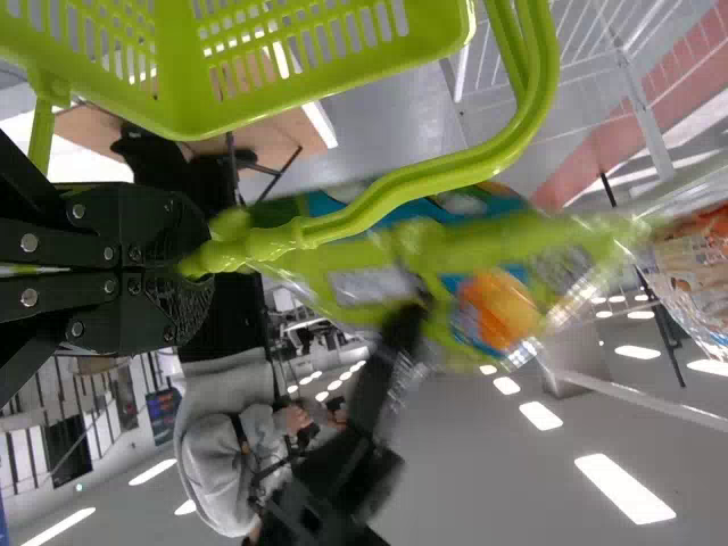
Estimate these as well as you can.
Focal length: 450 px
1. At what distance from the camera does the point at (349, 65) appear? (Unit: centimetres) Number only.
35.1
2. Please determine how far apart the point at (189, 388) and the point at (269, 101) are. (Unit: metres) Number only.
1.288
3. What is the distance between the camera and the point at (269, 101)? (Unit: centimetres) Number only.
36.7
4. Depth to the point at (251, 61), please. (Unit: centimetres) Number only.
37.8
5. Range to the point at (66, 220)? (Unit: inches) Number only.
5.8
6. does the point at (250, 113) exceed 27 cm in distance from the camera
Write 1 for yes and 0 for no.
1
